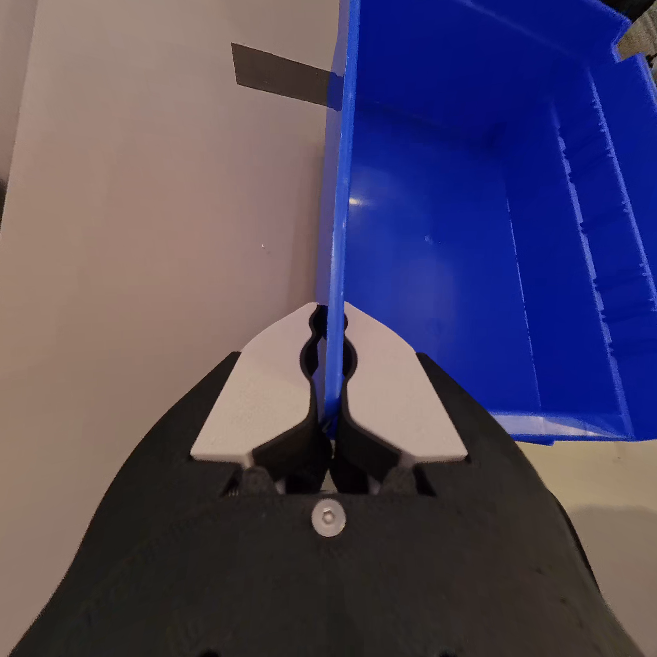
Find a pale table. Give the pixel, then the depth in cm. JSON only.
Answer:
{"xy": [160, 248], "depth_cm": 19.7}

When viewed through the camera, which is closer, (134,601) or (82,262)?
(134,601)

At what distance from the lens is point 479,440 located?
66mm

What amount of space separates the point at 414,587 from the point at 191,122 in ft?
1.005

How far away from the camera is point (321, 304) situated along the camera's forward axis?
0.413 ft

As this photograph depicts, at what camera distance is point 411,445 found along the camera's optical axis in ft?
0.213

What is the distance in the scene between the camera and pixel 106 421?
16.4 cm

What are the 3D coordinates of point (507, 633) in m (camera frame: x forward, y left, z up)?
(0.037, -0.024, -0.041)

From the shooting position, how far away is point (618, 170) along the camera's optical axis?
191mm

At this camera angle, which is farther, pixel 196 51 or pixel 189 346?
pixel 196 51

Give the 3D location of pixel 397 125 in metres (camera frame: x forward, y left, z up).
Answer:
(0.249, -0.063, 0.184)

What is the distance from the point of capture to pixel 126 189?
0.653 ft

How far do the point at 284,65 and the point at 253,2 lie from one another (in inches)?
3.06

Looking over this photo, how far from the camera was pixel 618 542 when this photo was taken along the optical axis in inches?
10.35

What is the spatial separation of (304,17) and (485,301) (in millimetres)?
357

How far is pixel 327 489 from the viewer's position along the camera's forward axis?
192mm

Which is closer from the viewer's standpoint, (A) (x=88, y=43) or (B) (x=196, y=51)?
(A) (x=88, y=43)

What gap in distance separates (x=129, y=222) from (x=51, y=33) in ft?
0.537
